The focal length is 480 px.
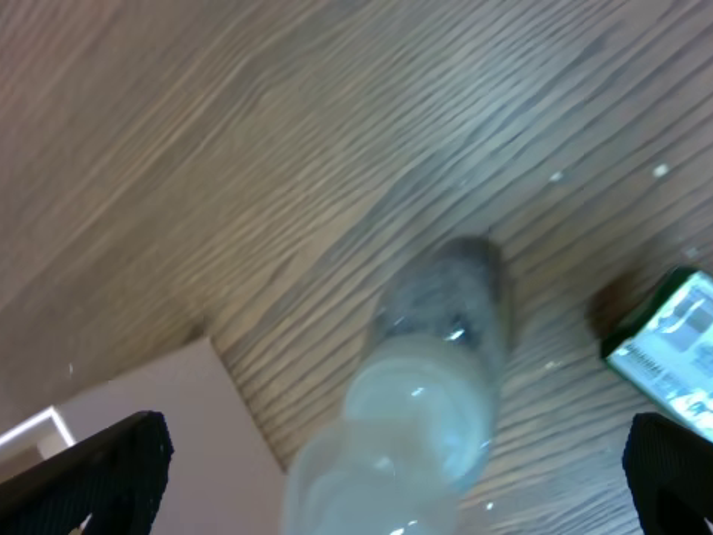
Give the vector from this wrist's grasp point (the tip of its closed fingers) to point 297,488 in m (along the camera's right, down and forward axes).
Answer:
(-0.019, 0.013, 0.010)

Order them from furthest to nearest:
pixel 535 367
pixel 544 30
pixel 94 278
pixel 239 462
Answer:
pixel 94 278, pixel 239 462, pixel 535 367, pixel 544 30

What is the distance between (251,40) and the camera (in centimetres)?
26.7

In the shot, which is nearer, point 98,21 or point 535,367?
point 535,367

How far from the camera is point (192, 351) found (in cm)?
28.9

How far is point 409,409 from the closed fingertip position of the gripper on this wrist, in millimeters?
21

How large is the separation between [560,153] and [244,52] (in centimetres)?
17.8

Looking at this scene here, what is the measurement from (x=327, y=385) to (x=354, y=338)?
0.112ft

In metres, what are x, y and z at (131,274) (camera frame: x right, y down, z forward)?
(-0.144, 0.004, 0.319)

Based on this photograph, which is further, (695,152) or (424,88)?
(424,88)

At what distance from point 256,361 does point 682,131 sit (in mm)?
254

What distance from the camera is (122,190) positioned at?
0.311 metres

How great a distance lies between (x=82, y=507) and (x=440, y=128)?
212 millimetres

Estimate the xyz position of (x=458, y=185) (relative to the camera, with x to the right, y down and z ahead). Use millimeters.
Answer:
(52, -42, 240)

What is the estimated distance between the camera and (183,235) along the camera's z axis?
300 millimetres

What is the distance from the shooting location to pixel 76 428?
21.1cm

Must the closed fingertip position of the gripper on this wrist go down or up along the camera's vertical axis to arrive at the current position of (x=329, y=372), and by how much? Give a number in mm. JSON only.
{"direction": "down", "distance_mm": 26}

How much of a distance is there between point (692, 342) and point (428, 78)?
17.0 cm

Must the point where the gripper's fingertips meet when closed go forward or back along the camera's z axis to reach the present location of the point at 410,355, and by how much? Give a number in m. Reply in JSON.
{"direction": "forward", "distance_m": 0.034}

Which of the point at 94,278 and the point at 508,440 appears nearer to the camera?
the point at 508,440

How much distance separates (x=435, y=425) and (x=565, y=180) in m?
0.156

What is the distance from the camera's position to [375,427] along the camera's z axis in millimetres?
108

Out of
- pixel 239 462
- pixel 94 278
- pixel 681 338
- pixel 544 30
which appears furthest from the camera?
pixel 94 278

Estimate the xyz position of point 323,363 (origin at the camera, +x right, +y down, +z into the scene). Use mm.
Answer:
(-19, 55, 281)

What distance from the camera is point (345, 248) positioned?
26.6cm

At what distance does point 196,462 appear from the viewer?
0.251 meters

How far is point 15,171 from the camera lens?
0.340 m
